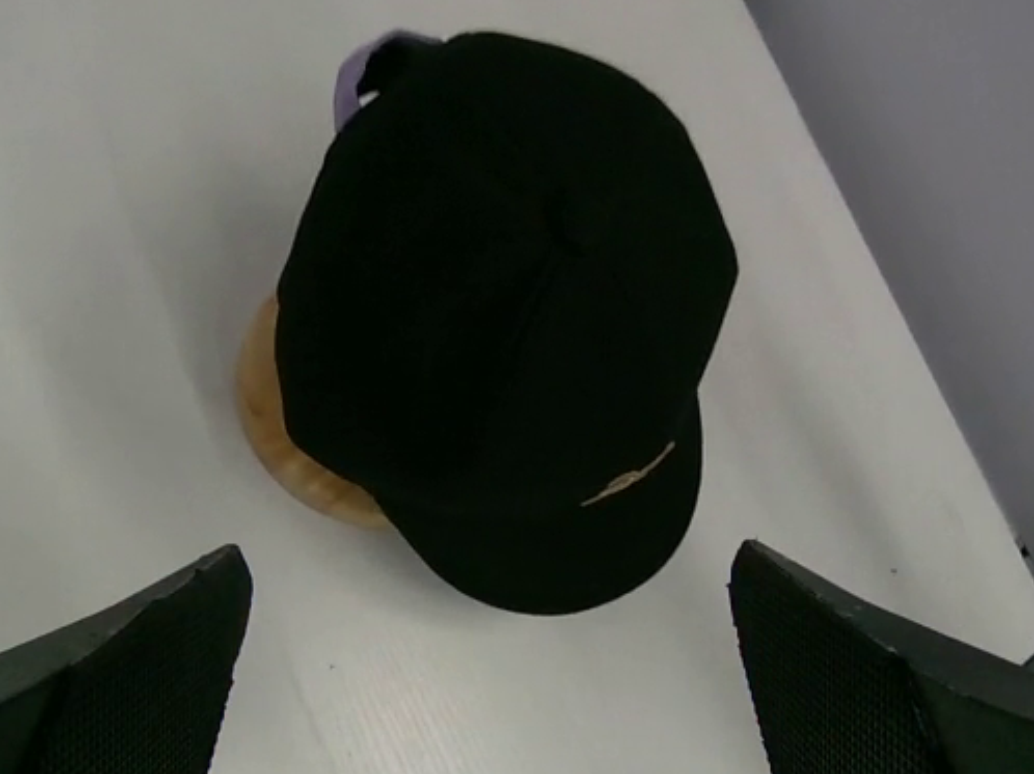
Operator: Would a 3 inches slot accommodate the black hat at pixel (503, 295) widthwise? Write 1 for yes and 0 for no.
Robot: 0
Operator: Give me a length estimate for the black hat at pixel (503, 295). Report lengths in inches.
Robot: 8.8 inches or so.
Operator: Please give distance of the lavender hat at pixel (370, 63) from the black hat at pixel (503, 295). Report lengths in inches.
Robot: Estimated: 4.3 inches.
